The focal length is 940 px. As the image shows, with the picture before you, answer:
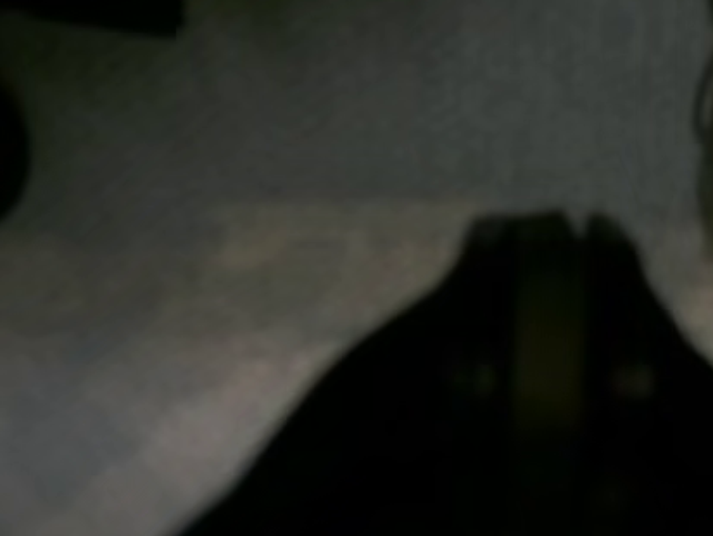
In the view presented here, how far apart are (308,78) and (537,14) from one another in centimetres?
14.6

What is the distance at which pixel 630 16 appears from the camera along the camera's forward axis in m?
0.533

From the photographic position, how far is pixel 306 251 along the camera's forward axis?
2.188ft

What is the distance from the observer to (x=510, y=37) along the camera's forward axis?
1.823 ft

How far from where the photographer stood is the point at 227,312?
707mm

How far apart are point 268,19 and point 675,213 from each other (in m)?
0.280

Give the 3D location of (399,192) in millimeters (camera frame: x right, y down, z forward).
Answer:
(31, -49, 628)

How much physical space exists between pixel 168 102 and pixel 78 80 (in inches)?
2.14

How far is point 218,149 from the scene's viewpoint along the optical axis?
2.090 feet

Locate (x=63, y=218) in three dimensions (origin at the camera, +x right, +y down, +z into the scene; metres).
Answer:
(-0.193, -0.032, 0.687)

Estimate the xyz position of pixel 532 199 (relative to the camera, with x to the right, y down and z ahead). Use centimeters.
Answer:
(11.7, -4.5, 61.2)

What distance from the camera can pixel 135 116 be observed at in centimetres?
63.4

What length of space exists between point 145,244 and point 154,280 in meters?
0.030

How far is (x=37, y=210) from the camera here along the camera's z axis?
687 millimetres

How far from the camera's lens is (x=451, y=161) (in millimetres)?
610

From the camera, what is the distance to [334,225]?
65.2 centimetres
